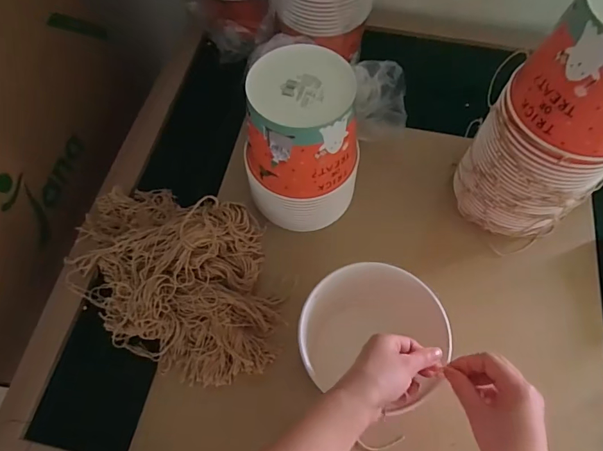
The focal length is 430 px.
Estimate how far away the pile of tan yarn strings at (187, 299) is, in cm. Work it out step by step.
Endpoints: (64, 261), (263, 261)
Physical size ≈ 27.6 cm
Apparent size = 263 - 64 = 199 px
Distance from the camera = focal length × physical size / apparent size = 430 × 27.6 / 199 = 59.6 cm
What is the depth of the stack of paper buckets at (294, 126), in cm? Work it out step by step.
Endpoints: (301, 44), (301, 231)
Physical size ≈ 25.9 cm
Apparent size = 231 - 44 = 187 px
Distance from the camera = focal length × physical size / apparent size = 430 × 25.9 / 187 = 59.6 cm
